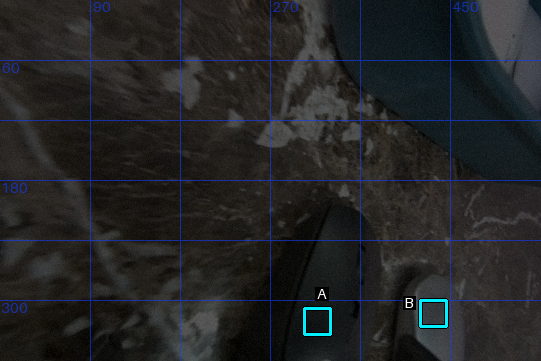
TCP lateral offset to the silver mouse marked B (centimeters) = right by 11.0
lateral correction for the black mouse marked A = right
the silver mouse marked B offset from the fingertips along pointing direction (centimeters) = 6.3
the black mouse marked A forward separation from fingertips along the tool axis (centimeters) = 1.9
